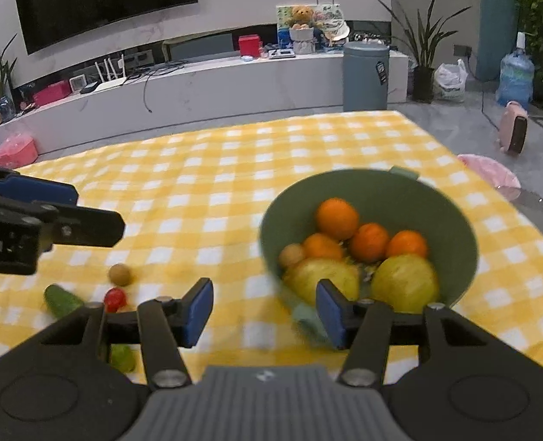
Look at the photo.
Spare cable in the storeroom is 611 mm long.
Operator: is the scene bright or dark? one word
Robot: Bright
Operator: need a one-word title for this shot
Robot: Produce
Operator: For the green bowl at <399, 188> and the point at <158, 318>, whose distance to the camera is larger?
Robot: The green bowl at <399, 188>
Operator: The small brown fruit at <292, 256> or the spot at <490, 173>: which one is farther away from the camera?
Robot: The spot at <490, 173>
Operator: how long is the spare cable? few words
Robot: 611 mm long
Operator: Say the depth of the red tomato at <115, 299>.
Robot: 12.1 inches
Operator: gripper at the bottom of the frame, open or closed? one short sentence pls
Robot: The gripper is open.
